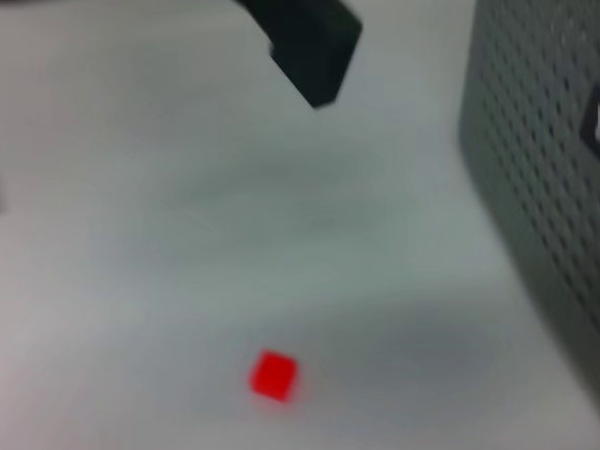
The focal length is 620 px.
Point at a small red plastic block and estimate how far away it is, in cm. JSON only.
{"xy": [274, 375], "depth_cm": 26.3}
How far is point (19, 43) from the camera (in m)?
0.467
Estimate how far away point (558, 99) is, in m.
0.235
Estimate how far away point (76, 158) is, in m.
0.377
